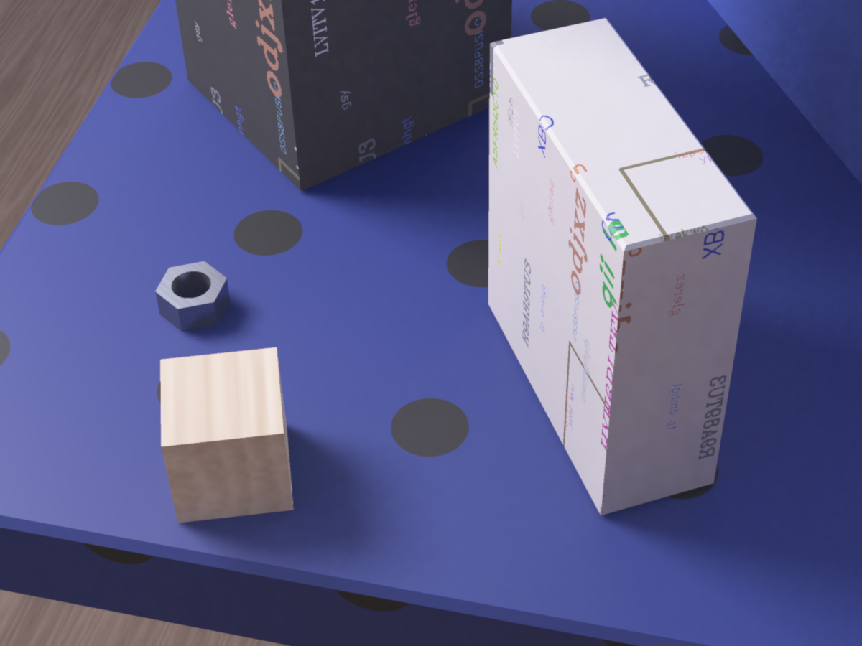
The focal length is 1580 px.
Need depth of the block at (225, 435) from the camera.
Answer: The depth is 34.5cm.
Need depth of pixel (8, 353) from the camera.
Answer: The depth is 40.1cm.
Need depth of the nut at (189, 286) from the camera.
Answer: The depth is 41.3cm.
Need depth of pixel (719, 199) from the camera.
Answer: The depth is 31.2cm.
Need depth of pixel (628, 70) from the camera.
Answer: The depth is 34.3cm.
